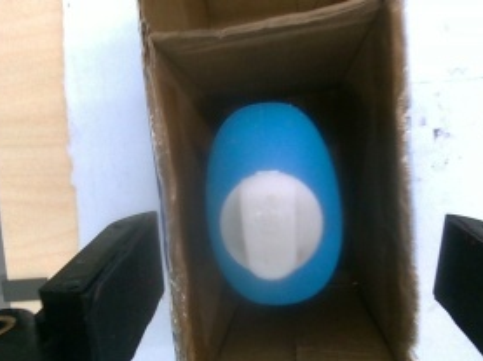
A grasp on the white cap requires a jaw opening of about 33 mm.
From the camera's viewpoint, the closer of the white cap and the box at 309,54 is the white cap.
